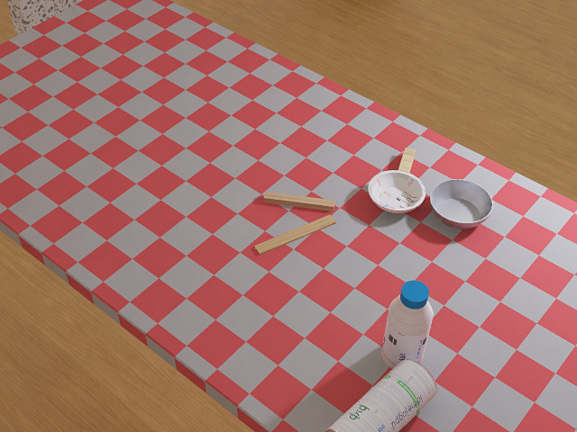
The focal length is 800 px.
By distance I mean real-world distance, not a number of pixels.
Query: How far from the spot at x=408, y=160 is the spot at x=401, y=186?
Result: 0.05 metres
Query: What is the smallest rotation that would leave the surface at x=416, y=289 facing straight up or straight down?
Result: 0°
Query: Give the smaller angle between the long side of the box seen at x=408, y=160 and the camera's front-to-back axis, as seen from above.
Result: 16°
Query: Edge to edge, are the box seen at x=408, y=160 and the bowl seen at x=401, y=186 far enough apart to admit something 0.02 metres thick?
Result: No
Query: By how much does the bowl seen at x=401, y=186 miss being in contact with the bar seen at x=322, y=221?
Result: 0.06 metres
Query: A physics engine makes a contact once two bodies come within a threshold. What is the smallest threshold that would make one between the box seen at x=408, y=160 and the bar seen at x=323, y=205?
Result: 0.11 metres
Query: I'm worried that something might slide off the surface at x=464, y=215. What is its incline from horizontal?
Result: 0°
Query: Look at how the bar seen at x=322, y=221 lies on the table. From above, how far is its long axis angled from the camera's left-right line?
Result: 30°
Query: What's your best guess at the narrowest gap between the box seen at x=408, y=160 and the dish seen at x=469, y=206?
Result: 0.05 metres
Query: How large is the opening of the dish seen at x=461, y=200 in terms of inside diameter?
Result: 0.08 metres
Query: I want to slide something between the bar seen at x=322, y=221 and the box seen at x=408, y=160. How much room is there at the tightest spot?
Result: 0.13 metres
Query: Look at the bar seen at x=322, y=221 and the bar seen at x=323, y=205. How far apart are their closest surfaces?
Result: 0.01 metres
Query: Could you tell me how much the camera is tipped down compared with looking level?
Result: 47°
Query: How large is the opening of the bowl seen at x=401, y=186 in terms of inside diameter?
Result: 0.07 metres
